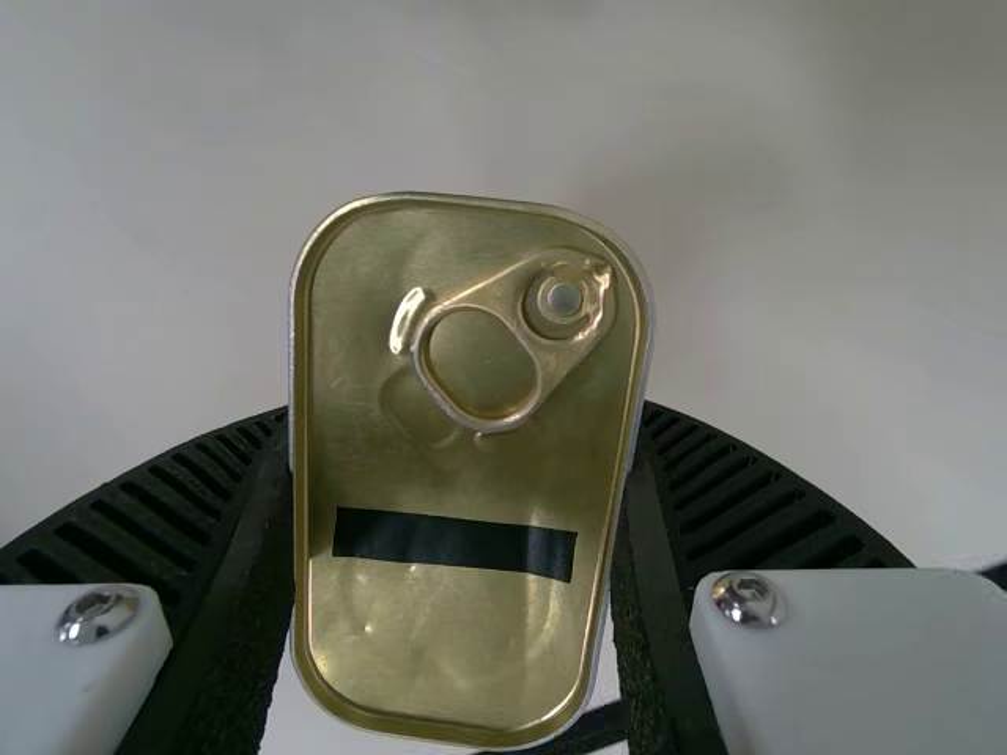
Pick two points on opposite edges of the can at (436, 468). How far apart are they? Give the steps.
Actual size: about 5.2 cm
Endpoints: (292, 454), (622, 487)
Size in the image = sqrt((622 - 292)^2 + (487 - 454)^2) = 332 px
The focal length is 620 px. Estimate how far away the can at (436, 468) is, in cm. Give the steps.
Distance = focal length * actual size / size in the image = 620 * 5.2 / 332 = 9.7 cm
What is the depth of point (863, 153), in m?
0.216
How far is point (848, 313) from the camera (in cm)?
22.4
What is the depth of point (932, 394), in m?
0.227
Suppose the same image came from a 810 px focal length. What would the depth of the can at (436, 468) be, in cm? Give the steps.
Distance = focal length * actual size / size in the image = 810 * 5.2 / 332 = 12.7 cm
